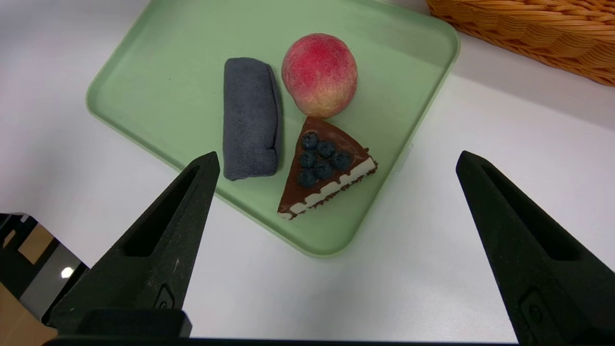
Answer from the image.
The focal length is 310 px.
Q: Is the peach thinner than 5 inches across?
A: yes
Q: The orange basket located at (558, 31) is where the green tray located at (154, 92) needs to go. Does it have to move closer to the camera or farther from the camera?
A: closer
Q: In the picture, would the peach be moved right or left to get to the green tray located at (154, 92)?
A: left
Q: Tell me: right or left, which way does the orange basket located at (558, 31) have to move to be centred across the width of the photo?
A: left
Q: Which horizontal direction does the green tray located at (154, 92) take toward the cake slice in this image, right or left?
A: right
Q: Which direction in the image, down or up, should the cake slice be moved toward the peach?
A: up
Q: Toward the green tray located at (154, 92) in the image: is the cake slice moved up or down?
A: up
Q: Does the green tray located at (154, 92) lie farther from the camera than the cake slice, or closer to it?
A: farther
